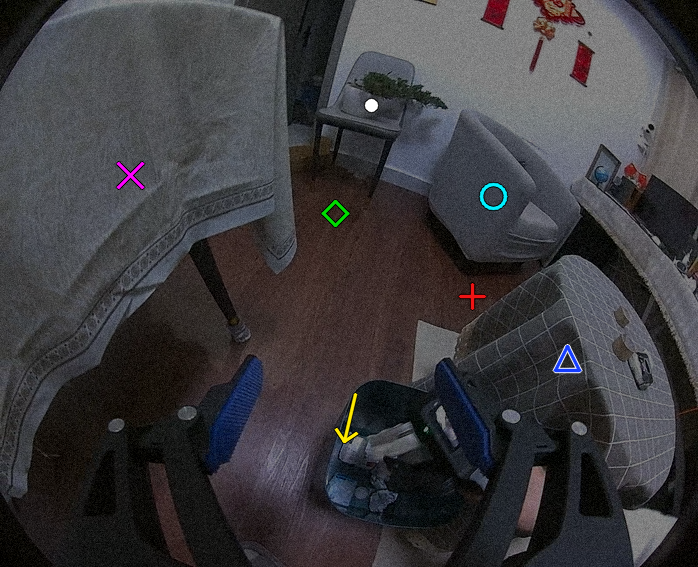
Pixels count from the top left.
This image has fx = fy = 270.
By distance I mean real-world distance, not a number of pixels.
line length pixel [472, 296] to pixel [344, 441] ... 801 mm.
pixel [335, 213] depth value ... 1241 mm.
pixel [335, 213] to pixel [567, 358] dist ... 1147 mm.
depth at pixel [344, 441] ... 562 mm.
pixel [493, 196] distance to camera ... 889 mm.
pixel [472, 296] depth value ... 1055 mm.
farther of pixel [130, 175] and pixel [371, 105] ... Pixel [371, 105].
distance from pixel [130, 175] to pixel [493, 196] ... 1085 mm.
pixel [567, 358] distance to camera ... 229 mm.
